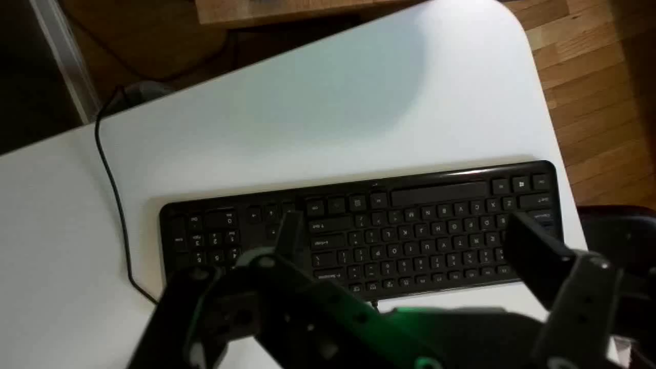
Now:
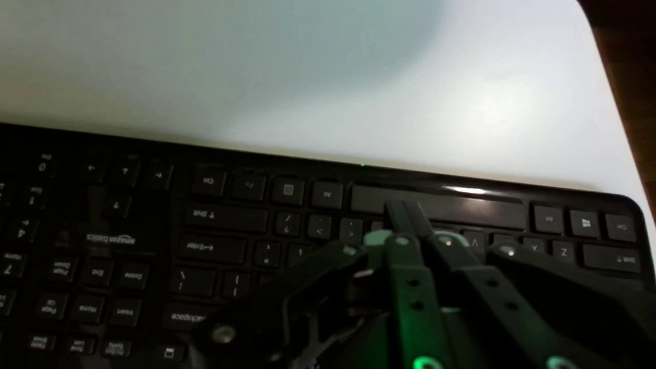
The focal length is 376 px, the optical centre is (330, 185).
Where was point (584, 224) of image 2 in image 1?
[520, 184]
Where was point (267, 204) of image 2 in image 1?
[348, 213]
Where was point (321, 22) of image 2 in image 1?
[350, 86]
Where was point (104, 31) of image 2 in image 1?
[222, 127]
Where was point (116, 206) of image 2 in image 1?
[273, 232]
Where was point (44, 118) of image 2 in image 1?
[211, 189]
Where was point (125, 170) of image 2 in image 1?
[271, 212]
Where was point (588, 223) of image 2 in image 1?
[522, 184]
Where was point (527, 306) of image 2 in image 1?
on the gripper
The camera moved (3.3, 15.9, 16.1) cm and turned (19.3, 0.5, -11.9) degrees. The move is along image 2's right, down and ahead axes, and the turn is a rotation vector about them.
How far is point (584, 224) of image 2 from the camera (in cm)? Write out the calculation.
In image 1: (520, 184)
Lens distortion: small
Without the rotation = (520, 184) rotated by (-19.3, -0.5, 11.9) degrees = (512, 358)
Parallax in y = 358 - 224 = 134 px
Pixels from centre = 358 - 185 = 173 px
Depth = (focal length * move down - pixels from centre * move ahead) / parallax = (376 * 15.9 - 173 * 16.1) / 134 = (5978.4 - 2785.3) / 134 = 3193.1 / 134 = 23.8 cm
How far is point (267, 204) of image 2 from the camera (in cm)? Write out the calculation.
In image 1: (348, 213)
Lens distortion: small
Without the rotation = (348, 213) rotated by (-19.3, -0.5, 11.9) degrees = (325, 351)
Parallax in y = 351 - 204 = 147 px
Pixels from centre = 351 - 185 = 166 px
Depth = (focal length * move down - pixels from centre * move ahead) / parallax = (376 * 15.9 - 166 * 16.1) / 147 = (5978.4 - 2672.6) / 147 = 3305.8 / 147 = 22.5 cm
